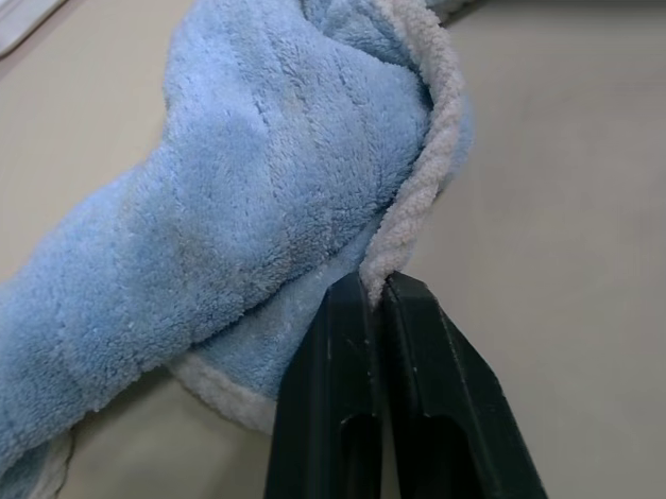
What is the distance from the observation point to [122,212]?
90 mm

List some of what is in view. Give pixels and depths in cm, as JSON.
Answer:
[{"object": "towel", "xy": [237, 205], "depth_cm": 8.9}]

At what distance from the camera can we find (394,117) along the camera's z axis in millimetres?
99

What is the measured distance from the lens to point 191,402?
0.324 ft

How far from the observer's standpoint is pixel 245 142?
0.094m

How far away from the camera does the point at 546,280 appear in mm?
89

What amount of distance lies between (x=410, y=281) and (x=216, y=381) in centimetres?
5.0

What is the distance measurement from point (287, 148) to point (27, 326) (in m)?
0.066

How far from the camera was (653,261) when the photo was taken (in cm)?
8.5

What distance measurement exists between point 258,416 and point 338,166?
0.189ft

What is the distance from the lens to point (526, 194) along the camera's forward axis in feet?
0.325

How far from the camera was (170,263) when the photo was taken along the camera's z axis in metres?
0.088

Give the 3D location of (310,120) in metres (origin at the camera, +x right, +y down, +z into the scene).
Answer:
(-0.005, -0.029, 0.095)

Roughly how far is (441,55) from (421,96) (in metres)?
0.010

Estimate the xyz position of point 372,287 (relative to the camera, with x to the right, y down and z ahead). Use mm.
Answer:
(8, 8, 90)
